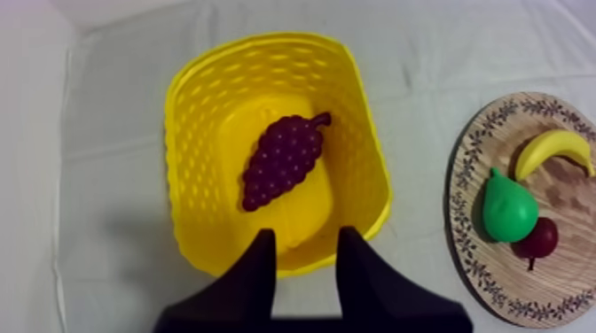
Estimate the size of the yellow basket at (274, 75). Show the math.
True size: about 19.1 cm
Edges: (167, 174), (376, 137)
Size in the image = sqrt((376 - 167)^2 + (174 - 137)^2) = 212 px
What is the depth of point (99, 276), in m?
0.388
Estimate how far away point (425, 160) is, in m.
0.402
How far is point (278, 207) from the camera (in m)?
0.396
